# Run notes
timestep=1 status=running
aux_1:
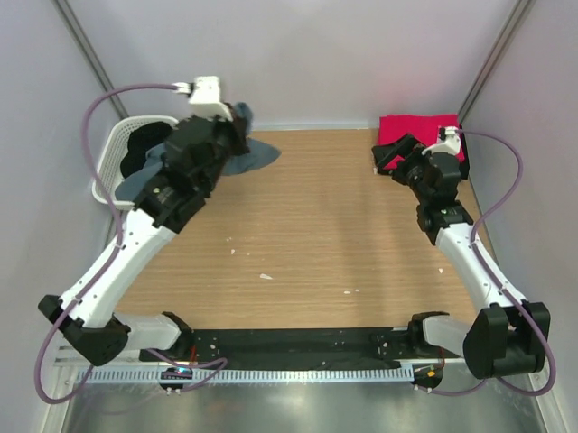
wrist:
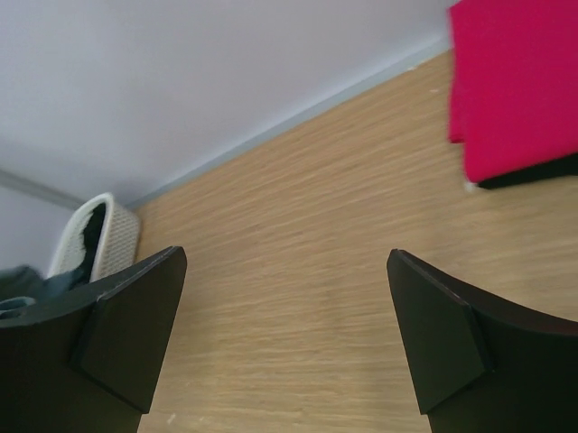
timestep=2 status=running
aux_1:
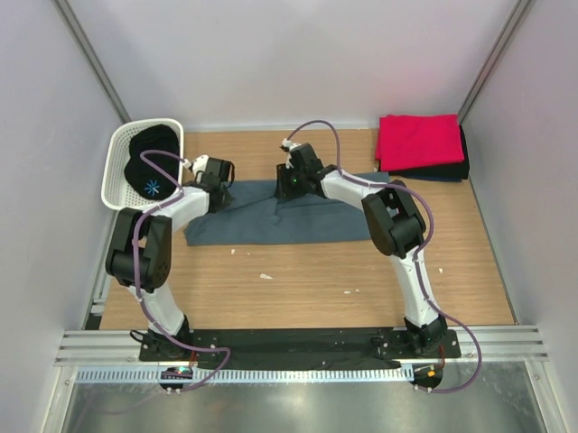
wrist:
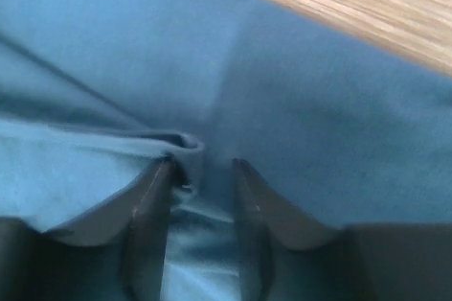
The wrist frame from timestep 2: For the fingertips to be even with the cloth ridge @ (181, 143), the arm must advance 1.0 cm.
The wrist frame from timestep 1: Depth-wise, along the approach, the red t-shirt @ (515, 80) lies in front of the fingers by 20.5 cm.
